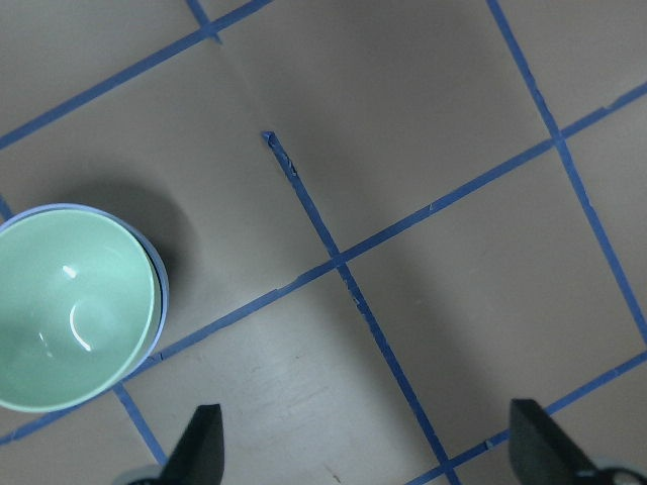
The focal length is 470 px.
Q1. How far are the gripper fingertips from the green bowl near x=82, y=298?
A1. 35.4 cm

